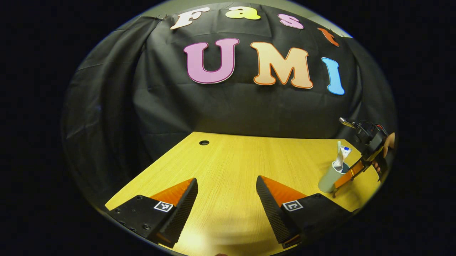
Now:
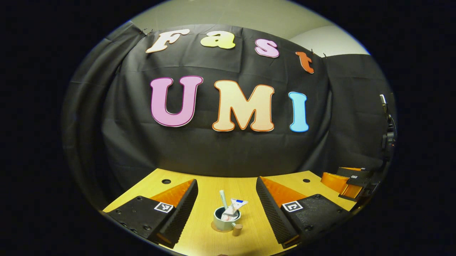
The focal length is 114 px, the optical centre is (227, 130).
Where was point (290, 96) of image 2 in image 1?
[323, 60]
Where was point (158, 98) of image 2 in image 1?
[194, 60]
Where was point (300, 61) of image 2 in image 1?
[324, 35]
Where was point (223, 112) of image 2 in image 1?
[263, 67]
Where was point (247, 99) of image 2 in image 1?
[284, 58]
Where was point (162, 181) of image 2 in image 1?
[200, 143]
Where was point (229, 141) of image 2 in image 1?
[271, 97]
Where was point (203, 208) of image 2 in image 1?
[247, 165]
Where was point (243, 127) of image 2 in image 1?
[284, 82]
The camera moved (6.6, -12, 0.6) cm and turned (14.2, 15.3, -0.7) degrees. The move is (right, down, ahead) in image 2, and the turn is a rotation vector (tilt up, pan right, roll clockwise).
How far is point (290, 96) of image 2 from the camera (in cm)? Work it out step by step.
Match in image 1: (323, 60)
Lens distortion: too large to triangulate
Depth ≈ 61.4 cm
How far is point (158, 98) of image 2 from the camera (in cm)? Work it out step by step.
Match in image 1: (194, 60)
Lens distortion: too large to triangulate
Depth ≈ 53.2 cm
